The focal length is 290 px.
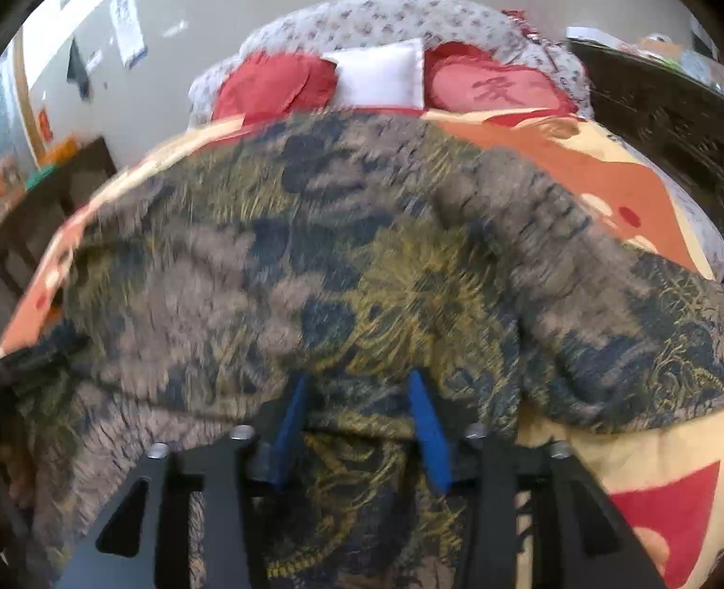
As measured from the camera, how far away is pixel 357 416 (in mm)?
109

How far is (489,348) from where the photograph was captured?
0.122 m

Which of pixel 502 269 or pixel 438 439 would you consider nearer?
pixel 438 439

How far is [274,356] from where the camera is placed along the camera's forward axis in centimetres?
12.8

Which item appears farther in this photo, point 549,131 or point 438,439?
point 549,131

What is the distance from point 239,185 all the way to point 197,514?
0.683 feet

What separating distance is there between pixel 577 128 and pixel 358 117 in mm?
307

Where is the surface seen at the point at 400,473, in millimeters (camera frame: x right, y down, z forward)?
(14, 67, 94)

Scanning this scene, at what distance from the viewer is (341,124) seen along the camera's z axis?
0.214 metres

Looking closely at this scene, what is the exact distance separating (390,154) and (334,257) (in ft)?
0.297

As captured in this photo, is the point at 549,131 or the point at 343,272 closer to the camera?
the point at 343,272

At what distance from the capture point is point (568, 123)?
27.8 cm

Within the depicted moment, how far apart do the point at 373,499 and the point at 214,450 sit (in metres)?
0.060

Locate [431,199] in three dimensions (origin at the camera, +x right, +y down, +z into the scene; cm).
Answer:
(4.2, -5.8, 16.7)

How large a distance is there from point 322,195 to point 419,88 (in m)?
0.626

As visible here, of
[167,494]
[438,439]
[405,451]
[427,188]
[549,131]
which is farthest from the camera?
[549,131]

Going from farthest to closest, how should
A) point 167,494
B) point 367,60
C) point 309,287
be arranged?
1. point 367,60
2. point 309,287
3. point 167,494

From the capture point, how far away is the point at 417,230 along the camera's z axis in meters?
0.158

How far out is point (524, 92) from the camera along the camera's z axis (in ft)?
1.621

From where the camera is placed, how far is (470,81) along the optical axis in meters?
0.548

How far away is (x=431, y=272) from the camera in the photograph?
145 mm

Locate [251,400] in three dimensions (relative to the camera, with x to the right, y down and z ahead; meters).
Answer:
(-0.049, 0.046, 0.116)

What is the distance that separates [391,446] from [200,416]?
8.6 cm
